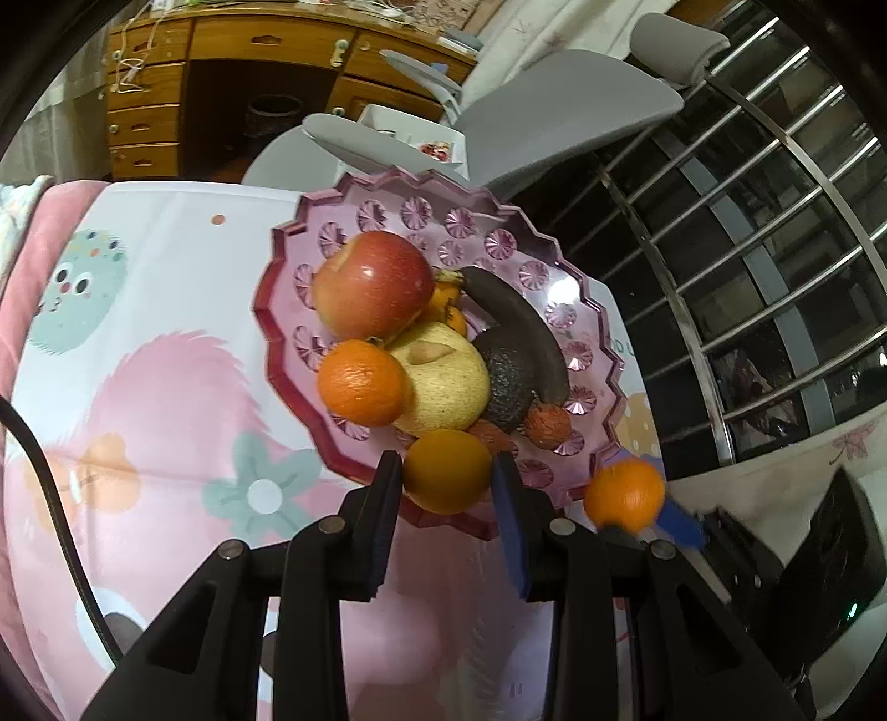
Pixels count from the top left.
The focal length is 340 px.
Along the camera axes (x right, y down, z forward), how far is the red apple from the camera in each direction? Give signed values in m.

[-0.031, -0.045, 0.160]

